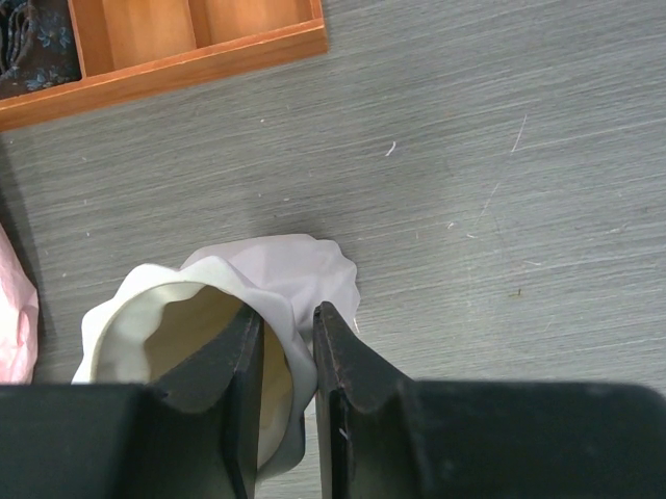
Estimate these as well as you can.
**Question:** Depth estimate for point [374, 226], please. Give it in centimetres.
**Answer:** 35 centimetres

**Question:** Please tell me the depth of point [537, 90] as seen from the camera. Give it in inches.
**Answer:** 13 inches

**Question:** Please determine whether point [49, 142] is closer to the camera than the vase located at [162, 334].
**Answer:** No

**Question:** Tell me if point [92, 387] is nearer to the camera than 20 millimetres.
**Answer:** No

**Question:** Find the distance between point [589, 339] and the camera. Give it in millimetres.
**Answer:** 348 millimetres

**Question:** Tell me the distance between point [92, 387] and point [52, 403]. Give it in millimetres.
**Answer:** 3 millimetres

